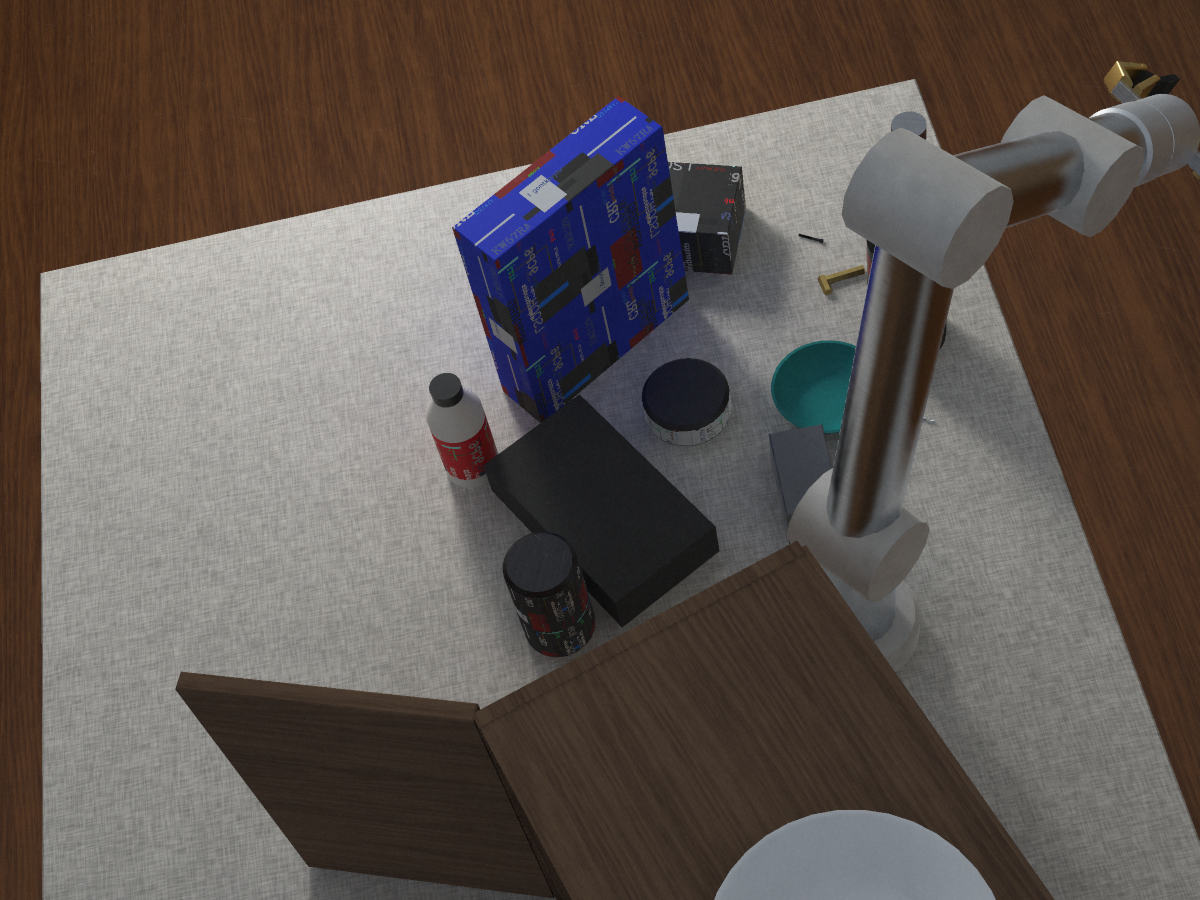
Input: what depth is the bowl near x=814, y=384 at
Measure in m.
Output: I'd say 1.81 m.
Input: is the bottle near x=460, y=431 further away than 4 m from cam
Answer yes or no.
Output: no
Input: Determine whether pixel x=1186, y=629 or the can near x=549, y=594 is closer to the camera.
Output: The can near x=549, y=594 is closer.
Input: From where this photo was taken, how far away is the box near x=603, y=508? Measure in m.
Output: Approximately 1.72 m.
